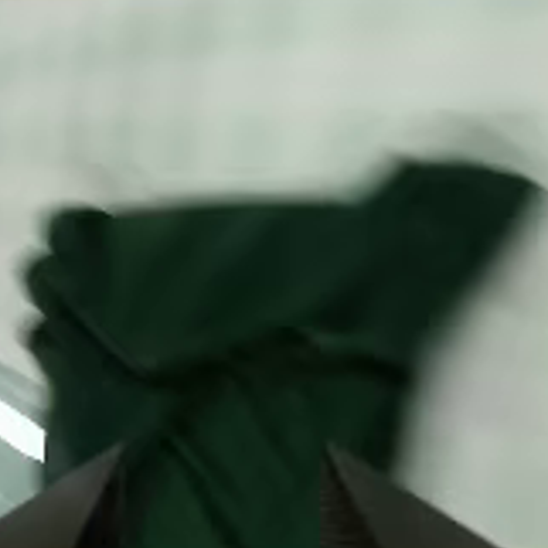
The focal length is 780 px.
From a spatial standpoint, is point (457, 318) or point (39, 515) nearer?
point (39, 515)

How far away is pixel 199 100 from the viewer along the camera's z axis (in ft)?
1.62

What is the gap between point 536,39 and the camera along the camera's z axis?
13.10 inches

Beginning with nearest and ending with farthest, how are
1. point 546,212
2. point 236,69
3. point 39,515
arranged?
point 39,515
point 546,212
point 236,69

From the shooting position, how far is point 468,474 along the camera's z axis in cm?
35.2

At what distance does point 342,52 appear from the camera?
409 mm

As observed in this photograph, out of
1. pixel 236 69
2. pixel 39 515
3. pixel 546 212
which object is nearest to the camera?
pixel 39 515

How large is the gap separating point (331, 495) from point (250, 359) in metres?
0.23

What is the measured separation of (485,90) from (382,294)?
99 millimetres

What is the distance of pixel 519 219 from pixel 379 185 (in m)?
0.07

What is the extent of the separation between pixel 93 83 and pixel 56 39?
7.4 centimetres

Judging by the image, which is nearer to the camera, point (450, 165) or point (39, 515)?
point (39, 515)

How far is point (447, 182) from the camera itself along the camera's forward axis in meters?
0.35

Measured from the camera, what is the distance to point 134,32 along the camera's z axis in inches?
21.43

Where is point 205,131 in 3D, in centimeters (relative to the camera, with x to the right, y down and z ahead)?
(-4.3, -8.9, 48.9)

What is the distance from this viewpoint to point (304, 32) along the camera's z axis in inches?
16.86

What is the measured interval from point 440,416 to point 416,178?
109 mm

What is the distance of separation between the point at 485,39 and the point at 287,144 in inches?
4.85

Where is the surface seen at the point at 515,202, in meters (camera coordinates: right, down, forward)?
(0.099, -0.029, 0.332)

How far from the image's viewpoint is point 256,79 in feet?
1.49

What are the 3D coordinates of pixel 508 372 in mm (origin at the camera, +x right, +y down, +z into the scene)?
(99, 42, 338)

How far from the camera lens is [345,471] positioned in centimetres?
17.4

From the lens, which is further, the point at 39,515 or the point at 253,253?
the point at 253,253
